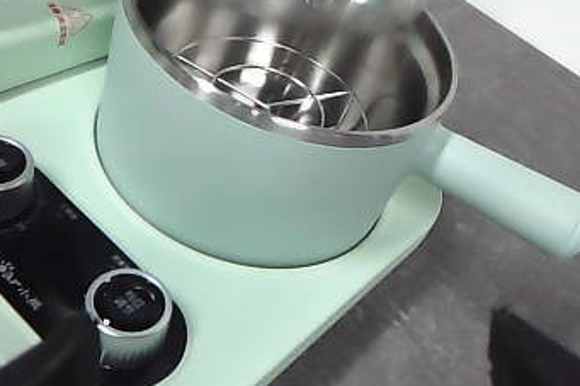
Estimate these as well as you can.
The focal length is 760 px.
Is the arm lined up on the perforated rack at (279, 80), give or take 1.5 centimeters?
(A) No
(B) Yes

(A)

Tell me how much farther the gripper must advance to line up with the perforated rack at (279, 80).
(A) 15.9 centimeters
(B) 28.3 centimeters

(B)

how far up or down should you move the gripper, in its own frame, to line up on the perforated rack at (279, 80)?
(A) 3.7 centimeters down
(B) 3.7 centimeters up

(A)

